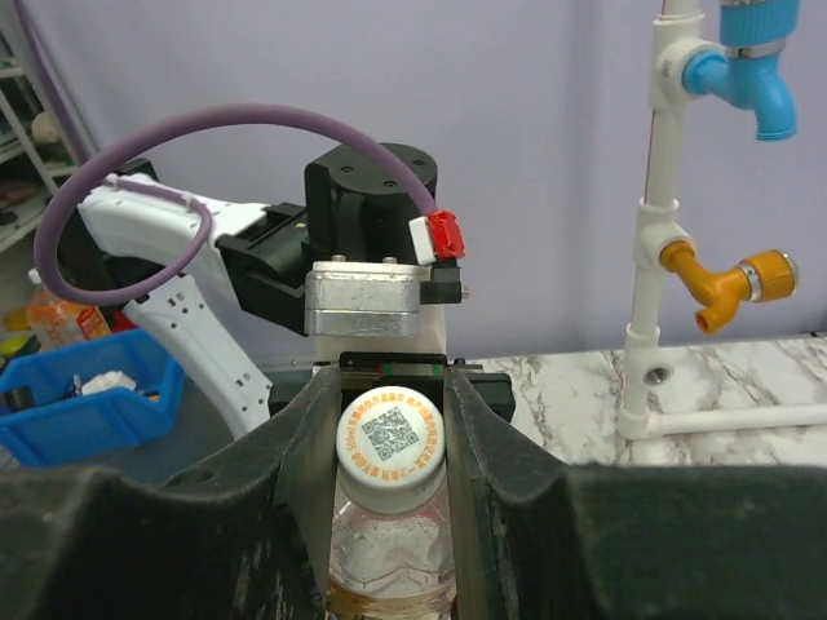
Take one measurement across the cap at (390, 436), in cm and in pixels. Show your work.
Physical span ≈ 3.1 cm
Endpoints: (390, 386), (390, 513)
Span in the image = 513 - 386 = 127 px
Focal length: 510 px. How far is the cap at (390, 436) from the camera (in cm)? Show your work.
Distance from the camera = focal length * physical span / span in the image = 510 * 3.1 / 127 = 12.4 cm
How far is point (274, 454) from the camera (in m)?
0.085
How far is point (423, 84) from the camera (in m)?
0.600
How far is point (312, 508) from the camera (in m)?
0.083
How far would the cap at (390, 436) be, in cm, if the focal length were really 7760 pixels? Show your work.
Distance from the camera = focal length * physical span / span in the image = 7760 * 3.1 / 127 = 189.4 cm
